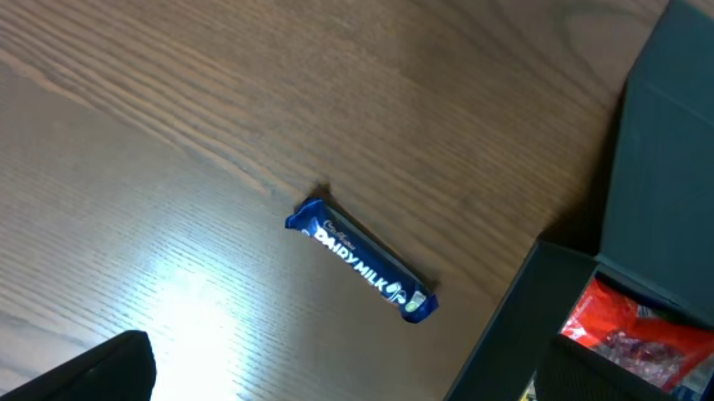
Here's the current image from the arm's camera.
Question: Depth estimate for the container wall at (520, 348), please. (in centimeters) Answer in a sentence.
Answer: The container wall at (520, 348) is at a depth of 32.9 centimeters.

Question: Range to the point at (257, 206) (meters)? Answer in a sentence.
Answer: In camera coordinates, the point at (257, 206) has a depth of 0.354 meters.

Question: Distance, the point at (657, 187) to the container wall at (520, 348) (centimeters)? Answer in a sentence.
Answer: The container wall at (520, 348) lies at a distance from the point at (657, 187) of about 16.8 centimeters.

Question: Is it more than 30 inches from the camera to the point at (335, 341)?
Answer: no

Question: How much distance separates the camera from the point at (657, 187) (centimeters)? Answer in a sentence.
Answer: The depth of the point at (657, 187) is 33.7 centimeters.

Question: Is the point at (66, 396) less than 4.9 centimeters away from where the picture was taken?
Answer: no

